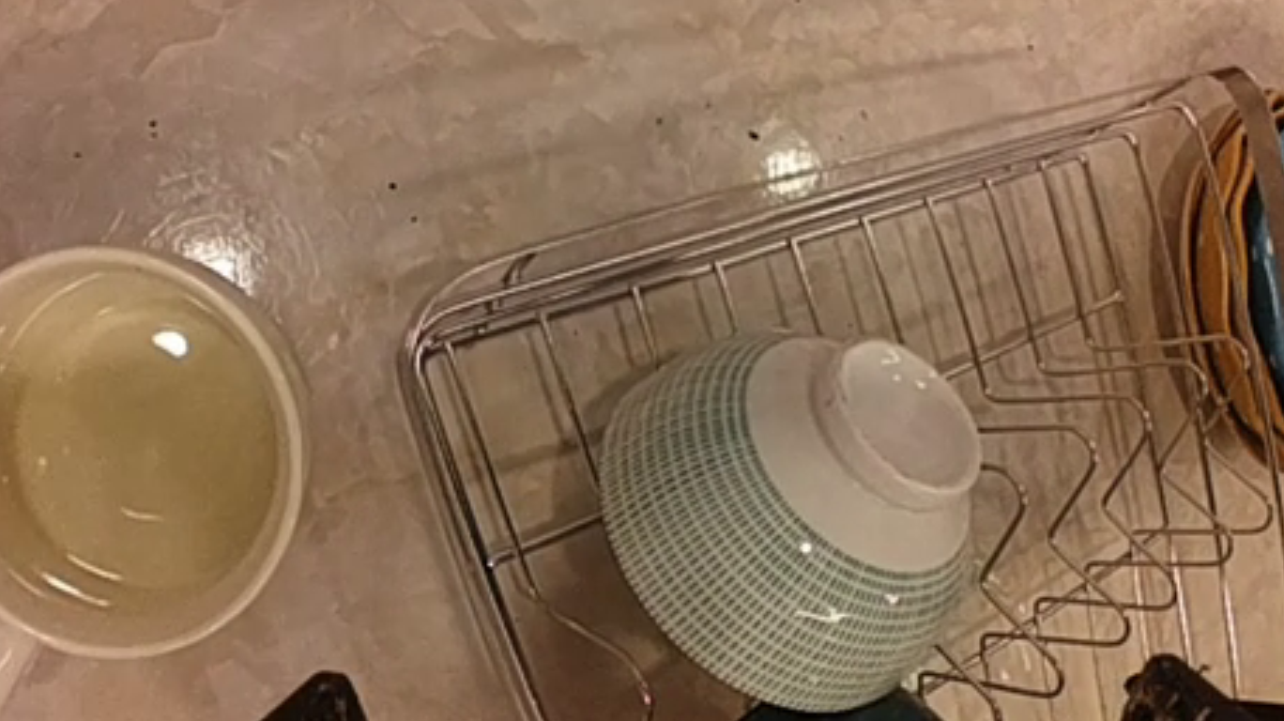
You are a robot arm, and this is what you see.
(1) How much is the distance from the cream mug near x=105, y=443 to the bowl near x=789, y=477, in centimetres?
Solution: 19.4 cm
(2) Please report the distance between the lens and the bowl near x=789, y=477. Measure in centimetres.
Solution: 22.7 cm
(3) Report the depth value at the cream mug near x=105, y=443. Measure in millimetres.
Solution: 242 mm
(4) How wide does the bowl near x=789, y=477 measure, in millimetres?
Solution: 92 mm
